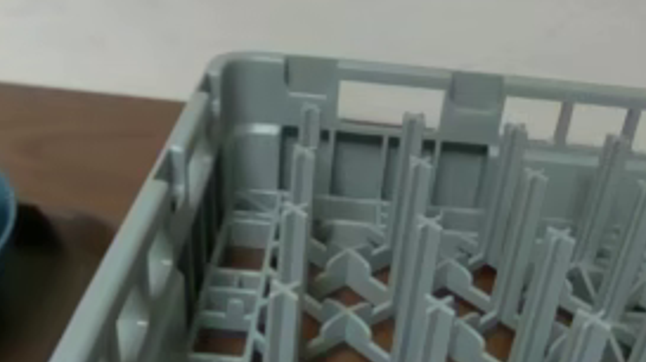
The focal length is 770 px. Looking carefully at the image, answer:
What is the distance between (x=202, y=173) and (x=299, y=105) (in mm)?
95

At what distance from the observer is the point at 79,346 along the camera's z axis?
0.691 feet

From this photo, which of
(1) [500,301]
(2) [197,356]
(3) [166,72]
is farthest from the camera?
(3) [166,72]

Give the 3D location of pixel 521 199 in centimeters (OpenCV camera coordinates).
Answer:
(10.0, 1.0, 38.3)

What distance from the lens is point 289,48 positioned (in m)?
0.60

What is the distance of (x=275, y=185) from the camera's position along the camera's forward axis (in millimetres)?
459

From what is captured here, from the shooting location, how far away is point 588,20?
57.5 cm

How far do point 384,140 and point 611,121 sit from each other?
256mm

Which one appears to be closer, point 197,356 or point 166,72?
point 197,356

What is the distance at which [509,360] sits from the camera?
341 millimetres

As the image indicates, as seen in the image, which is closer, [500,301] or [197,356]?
[197,356]

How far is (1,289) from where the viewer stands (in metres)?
0.39

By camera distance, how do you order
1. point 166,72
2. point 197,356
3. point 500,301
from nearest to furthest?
1. point 197,356
2. point 500,301
3. point 166,72

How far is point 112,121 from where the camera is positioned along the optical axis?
582 mm

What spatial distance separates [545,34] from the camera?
0.58 meters

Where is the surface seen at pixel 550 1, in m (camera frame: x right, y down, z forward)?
(0.168, -0.132, 0.572)

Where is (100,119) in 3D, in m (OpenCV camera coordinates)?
(-0.167, -0.045, 0.585)

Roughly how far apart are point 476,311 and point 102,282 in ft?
0.76

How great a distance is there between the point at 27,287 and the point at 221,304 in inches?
4.09

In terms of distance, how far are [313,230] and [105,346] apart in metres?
0.22

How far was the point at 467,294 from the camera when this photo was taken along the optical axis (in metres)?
0.42

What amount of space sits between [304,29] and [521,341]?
0.34 metres
